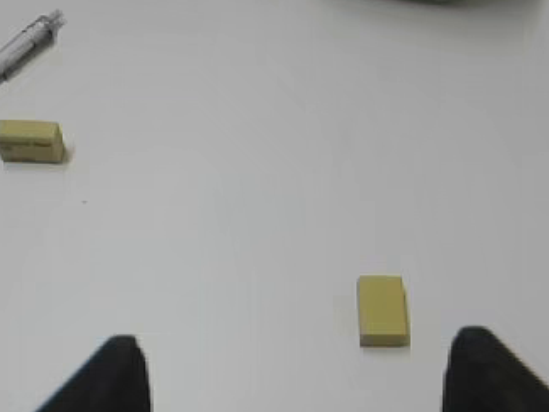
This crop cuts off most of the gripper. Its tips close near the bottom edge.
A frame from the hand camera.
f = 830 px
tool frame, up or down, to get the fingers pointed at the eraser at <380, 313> Down
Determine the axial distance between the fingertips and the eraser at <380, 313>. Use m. About 0.226 m
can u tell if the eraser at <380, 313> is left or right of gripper Right
